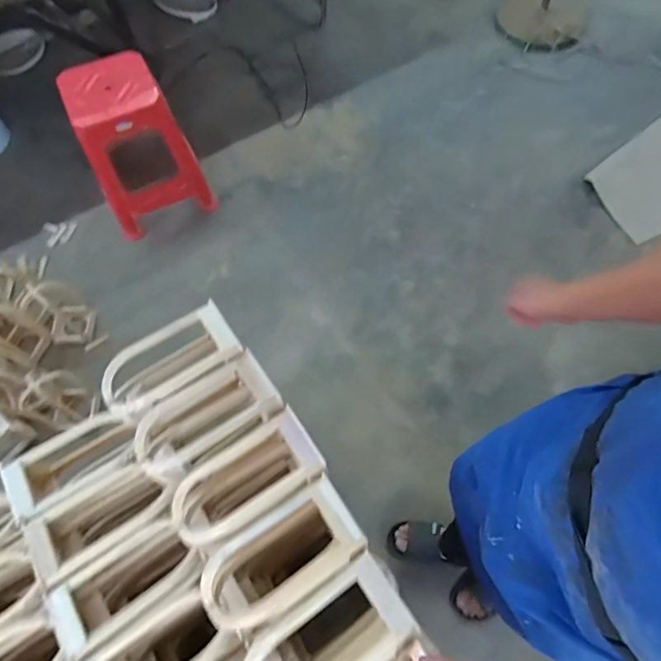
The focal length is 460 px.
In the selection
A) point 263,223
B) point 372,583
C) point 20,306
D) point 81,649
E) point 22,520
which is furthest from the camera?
point 263,223

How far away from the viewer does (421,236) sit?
1.782 meters

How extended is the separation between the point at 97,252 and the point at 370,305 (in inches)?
42.61

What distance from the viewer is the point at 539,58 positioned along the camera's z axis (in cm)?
216.3

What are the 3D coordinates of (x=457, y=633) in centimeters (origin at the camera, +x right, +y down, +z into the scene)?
(31.9, 76.0, 114.9)

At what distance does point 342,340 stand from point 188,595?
920 mm

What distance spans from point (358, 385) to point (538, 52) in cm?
183.3

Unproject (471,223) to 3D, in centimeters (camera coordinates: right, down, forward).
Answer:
(54.1, -41.1, 176.3)

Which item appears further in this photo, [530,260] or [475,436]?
[530,260]

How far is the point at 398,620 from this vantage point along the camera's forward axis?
2.113 ft

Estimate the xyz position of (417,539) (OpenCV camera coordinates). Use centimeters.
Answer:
(23.5, 56.5, 123.9)

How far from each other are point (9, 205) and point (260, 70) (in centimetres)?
123.2

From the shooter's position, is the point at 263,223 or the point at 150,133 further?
the point at 263,223

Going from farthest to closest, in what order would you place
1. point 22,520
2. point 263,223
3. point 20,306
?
point 263,223, point 20,306, point 22,520

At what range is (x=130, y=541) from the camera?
0.802 meters

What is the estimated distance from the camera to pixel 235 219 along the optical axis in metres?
1.704

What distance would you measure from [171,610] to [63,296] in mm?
1127

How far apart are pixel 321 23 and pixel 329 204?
1136 mm

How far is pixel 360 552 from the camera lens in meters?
0.693

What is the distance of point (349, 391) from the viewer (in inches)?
59.67

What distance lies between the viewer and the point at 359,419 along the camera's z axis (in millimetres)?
1479

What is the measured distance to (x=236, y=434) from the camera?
2.815ft

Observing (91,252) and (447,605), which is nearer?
(447,605)
